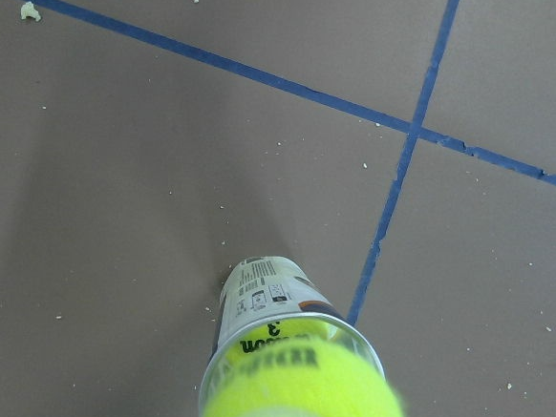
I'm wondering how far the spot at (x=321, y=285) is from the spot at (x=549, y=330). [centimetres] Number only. 22.1
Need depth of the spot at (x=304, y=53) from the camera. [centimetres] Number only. 38.7
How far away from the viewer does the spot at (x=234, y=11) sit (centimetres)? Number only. 38.0
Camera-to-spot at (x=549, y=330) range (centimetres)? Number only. 41.5
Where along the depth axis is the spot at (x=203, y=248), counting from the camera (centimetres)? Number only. 38.5
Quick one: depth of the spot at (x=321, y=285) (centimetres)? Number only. 39.5
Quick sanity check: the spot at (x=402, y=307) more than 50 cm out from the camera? No.
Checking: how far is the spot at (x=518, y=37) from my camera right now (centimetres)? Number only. 40.2
